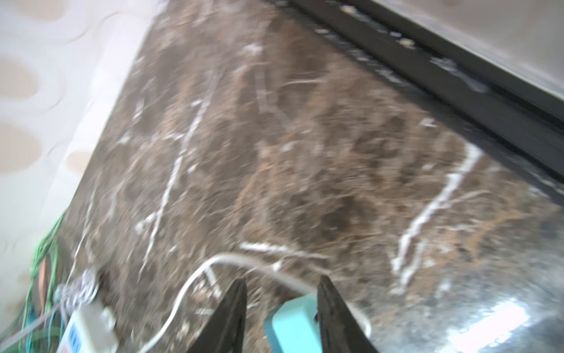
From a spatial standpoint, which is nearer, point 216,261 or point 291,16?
point 291,16

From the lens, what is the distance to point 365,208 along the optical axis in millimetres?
147

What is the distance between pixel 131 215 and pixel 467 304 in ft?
1.192

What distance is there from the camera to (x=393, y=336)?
0.136 m

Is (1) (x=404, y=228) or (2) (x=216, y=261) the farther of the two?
(2) (x=216, y=261)

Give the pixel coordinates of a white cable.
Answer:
[225, 256]

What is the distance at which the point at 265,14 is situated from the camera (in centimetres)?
19.3

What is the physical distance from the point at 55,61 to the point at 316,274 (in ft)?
1.392

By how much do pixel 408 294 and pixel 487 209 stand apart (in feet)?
0.227

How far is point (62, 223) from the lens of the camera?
379 mm

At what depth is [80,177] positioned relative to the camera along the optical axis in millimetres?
390

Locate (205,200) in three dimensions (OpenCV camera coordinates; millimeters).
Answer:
(-84, 26, 218)

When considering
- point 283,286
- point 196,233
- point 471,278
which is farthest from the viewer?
point 196,233

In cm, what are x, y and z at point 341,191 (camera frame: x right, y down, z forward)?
(4.8, 1.1, 15.5)

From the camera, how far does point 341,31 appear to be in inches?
6.78

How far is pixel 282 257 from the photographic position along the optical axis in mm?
175

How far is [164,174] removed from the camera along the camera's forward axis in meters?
0.251

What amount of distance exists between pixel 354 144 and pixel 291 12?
0.133 meters
